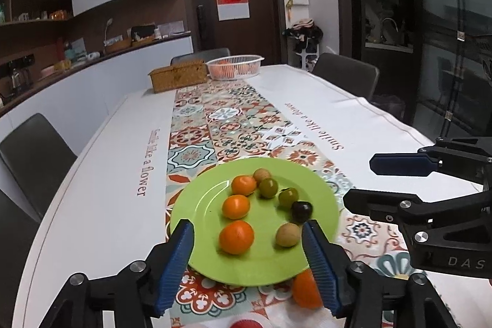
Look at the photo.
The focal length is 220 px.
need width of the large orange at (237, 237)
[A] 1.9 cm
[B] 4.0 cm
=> B
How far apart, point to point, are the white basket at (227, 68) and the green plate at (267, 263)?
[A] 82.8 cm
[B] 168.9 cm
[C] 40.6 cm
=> A
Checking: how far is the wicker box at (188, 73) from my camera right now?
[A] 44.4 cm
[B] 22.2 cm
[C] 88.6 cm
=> C
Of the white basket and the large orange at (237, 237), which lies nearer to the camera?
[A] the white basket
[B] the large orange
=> B
